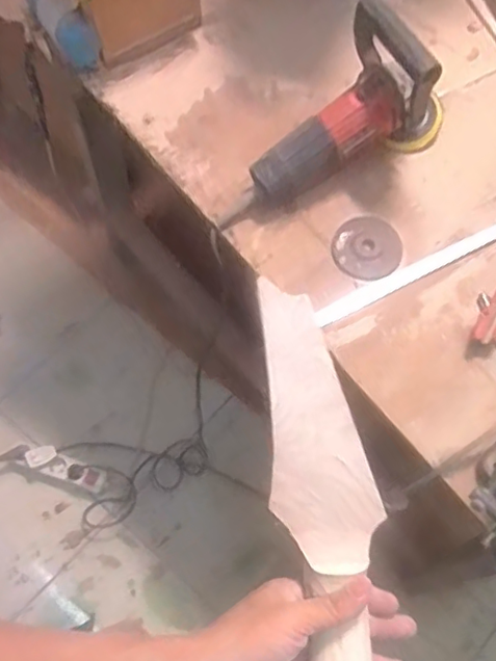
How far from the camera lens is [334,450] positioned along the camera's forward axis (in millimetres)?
416

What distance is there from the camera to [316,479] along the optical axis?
1.360 ft

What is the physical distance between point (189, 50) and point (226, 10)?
8.8cm

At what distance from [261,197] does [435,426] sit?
0.358 metres

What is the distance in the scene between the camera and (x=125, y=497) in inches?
52.95

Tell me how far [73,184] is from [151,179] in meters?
0.220

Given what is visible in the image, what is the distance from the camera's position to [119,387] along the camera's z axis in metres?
1.447

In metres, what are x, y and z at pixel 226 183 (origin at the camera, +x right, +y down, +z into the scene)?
(-0.025, -0.174, 0.856)

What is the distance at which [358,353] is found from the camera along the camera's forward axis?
29.44 inches

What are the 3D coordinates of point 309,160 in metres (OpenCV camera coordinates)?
(0.077, -0.191, 0.806)

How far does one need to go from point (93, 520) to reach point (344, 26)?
3.380 ft

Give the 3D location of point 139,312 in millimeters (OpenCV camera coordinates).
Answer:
(-252, -22, 1522)

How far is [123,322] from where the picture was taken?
5.001 feet

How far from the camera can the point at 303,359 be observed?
0.423 m

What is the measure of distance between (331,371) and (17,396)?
1.206 m

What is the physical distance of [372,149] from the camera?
85.7 centimetres

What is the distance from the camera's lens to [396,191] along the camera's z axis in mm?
852
